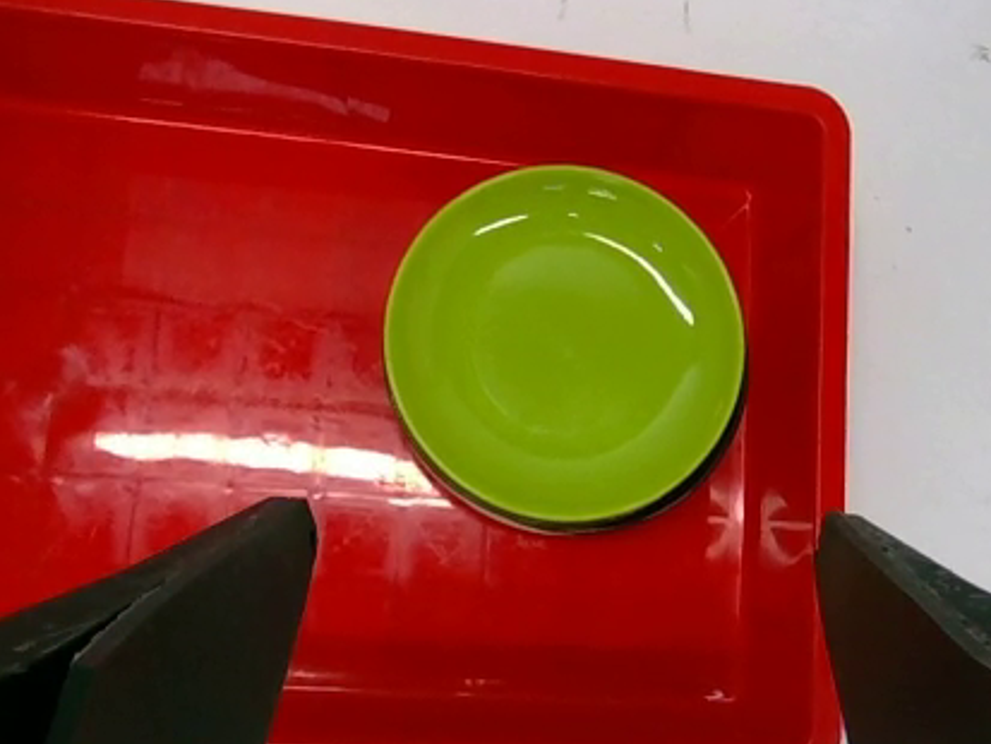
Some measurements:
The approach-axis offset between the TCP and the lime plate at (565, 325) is 21.2 cm.
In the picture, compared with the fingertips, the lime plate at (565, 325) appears higher.
